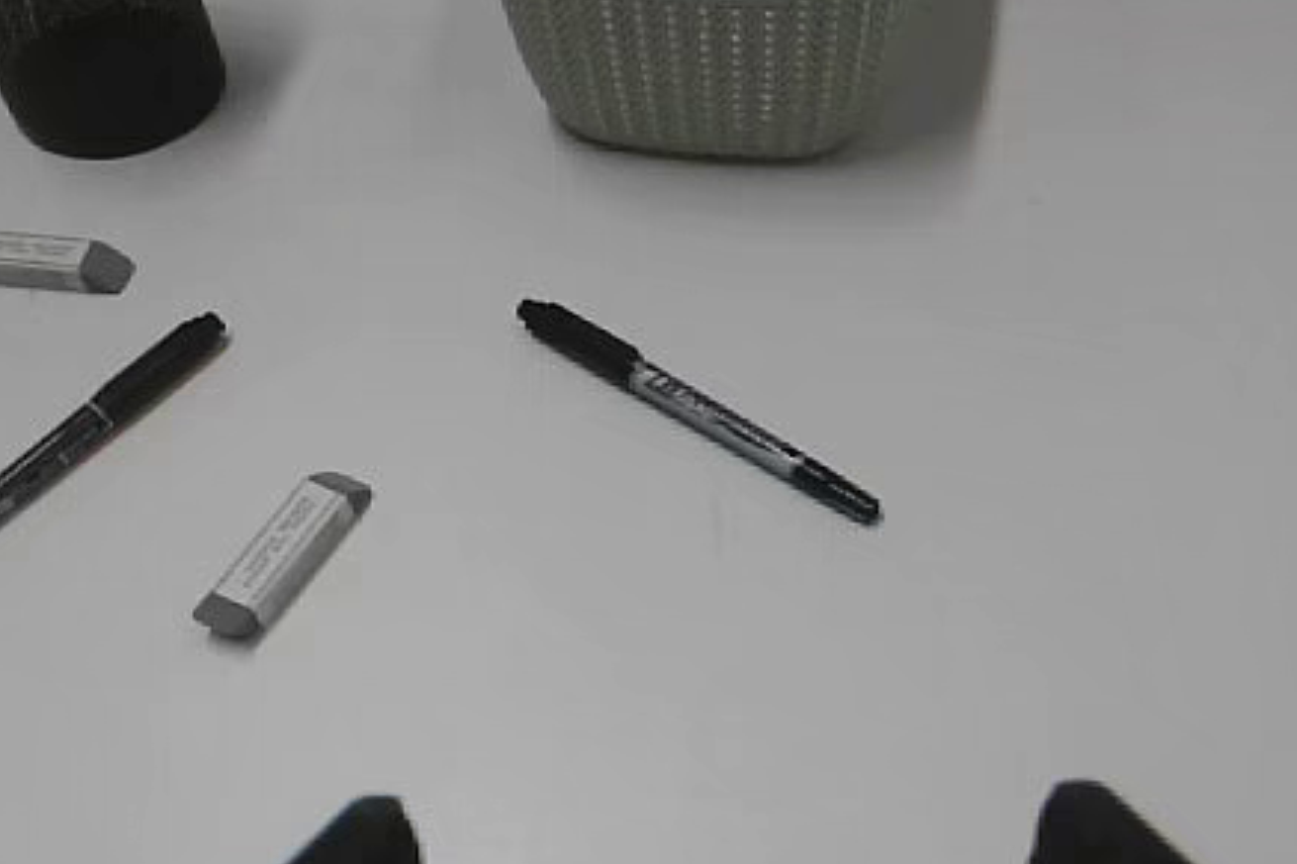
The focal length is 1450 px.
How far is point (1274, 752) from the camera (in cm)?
38.7
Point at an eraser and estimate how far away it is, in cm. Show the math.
Location: (322, 509)
Edges: (219, 633), (348, 478)
Apparent size = sqrt((348 - 219)^2 + (633 - 478)^2) = 202 px
Physical size: about 6.0 cm
Depth = focal length * physical size / apparent size = 1450 * 6.0 / 202 = 43.1 cm
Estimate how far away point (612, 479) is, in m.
0.44
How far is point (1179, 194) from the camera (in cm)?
50.8
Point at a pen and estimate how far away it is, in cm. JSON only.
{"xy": [568, 331], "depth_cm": 46.4}
